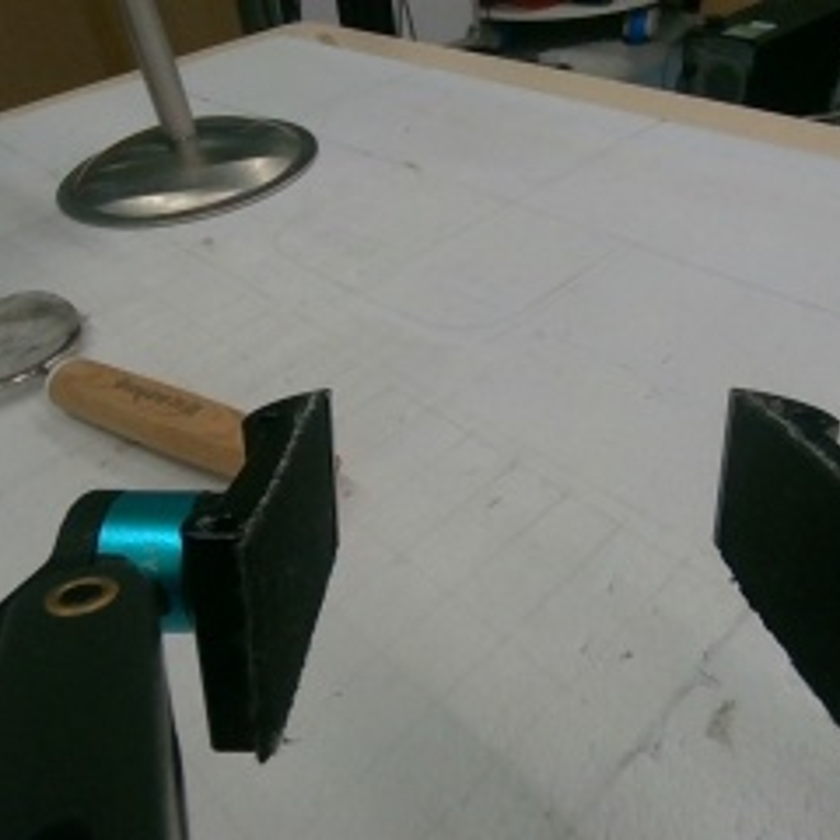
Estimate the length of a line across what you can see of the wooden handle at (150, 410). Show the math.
True size ≈ 2.1 cm
Edge pixels: (137, 444), (161, 382)
Size in pixels = √((161 - 137)² + (444 - 382)²) = 66 px
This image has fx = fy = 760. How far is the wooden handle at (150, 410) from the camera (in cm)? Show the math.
Distance from the camera = focal length · true size / size in pixels = 760 · 2.1 / 66 = 24.2 cm
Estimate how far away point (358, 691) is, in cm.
18.0
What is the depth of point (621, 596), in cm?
19.3
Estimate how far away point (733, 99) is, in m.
1.54
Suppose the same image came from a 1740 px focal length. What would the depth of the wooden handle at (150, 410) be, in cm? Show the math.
Distance from the camera = focal length · true size / size in pixels = 1740 · 2.1 / 66 = 55.4 cm
